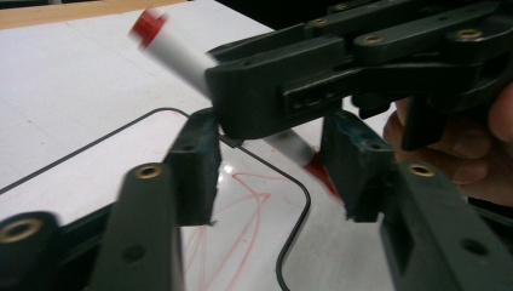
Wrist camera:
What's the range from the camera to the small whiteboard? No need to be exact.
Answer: Depth: 19 cm.
